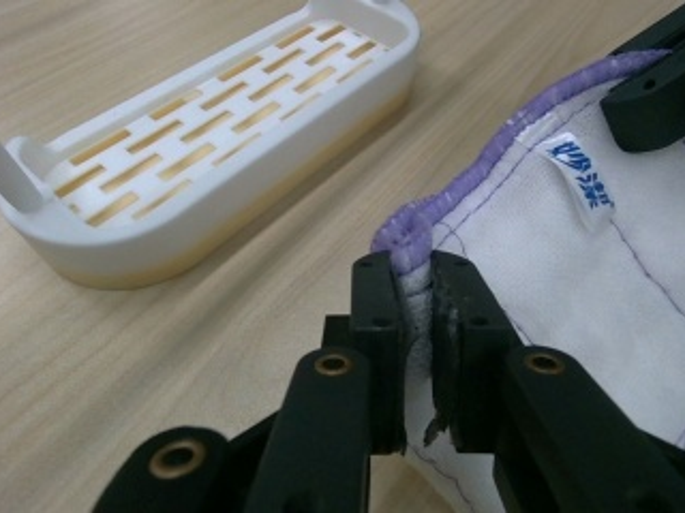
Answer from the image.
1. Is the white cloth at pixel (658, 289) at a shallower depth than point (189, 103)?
Yes
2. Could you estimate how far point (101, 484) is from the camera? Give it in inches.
Looks like 4.6 inches.
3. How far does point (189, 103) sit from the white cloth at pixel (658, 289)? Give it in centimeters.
About 16.6 centimeters.
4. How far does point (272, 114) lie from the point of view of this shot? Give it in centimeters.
17.4 centimeters, roughly.
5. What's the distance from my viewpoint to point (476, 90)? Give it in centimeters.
Maybe 20.5 centimeters.
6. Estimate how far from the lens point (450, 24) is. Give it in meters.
Roughly 0.235 meters.
